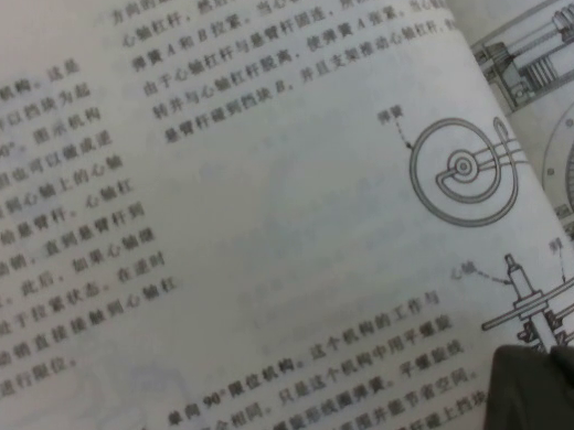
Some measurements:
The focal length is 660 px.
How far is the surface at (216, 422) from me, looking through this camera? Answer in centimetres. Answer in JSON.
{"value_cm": 13.0}
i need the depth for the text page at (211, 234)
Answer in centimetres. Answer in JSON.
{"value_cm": 13.7}
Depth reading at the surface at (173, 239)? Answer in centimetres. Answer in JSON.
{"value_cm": 13.7}
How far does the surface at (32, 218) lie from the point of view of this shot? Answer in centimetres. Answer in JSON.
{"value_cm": 13.6}
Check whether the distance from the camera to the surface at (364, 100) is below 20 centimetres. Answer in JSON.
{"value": true}
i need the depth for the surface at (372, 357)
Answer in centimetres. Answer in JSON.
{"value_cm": 13.5}
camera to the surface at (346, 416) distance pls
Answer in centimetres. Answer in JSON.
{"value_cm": 13.2}
